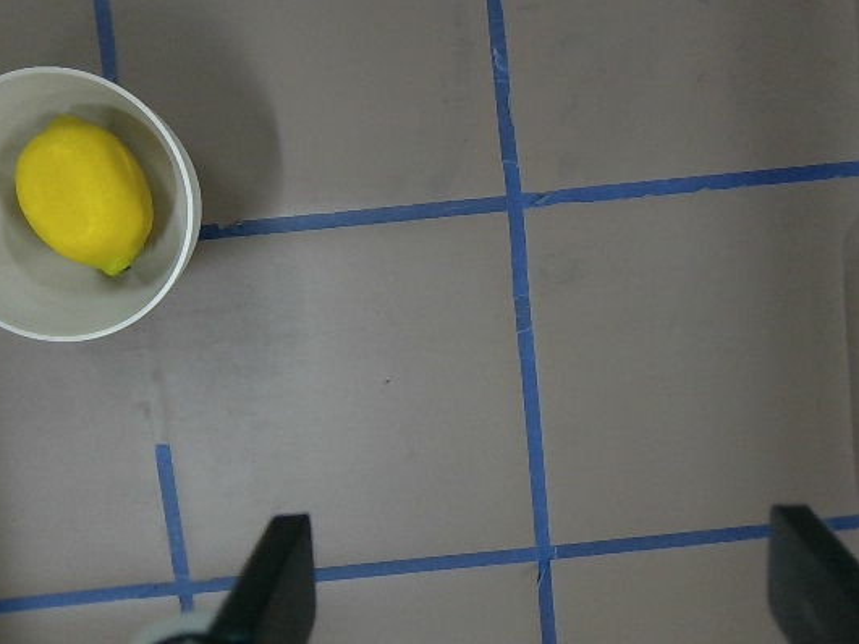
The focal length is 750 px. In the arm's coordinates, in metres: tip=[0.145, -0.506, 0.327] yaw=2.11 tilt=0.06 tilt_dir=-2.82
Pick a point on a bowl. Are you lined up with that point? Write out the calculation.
Bowl: at (33, 292)
Going straight down, the gripper lands at: (494, 318)
Offset right in the image ≈ -0.277 m
Offset up in the image ≈ 0.028 m
Image right, in the arm's axes = (cos(yaw), sin(yaw)) = (cos(2.11), sin(2.11)) = (-0.513, 0.858)
Image up, in the arm's axes = (-sin(yaw), cos(yaw)) = (-0.858, -0.513)
Move = offset right × image right + offset up × image up = -0.277 × (-0.513, 0.858) + 0.028 × (-0.858, -0.513) = (0.118, -0.252) m
Target = tip + move = (0.145, -0.506) + (0.118, -0.252) = (0.263, -0.758) m
Distance to move = √(0.118² + (-0.252)²) = 0.278 m
Lined up (within 0.02 m)? 0.278 ≥ 0.02, so no
